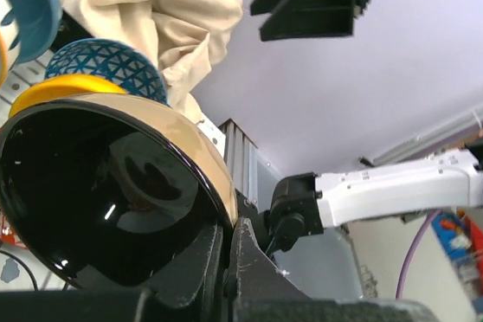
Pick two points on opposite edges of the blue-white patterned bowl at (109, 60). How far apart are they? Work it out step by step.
Physical size ≈ 9.6 cm
Edges: (55, 53), (160, 76)
Size in the image = √((160 − 55)² + (76 − 53)²) = 107 px
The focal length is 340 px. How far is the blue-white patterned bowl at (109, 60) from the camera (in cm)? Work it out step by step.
Distance = focal length × physical size ÷ size in the image = 340 × 9.6 ÷ 107 = 30.5 cm
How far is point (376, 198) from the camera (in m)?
0.424
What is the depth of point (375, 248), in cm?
227.9
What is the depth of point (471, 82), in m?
0.654
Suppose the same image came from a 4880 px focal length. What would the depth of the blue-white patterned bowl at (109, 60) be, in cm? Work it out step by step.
Distance = focal length × physical size ÷ size in the image = 4880 × 9.6 ÷ 107 = 437.8 cm
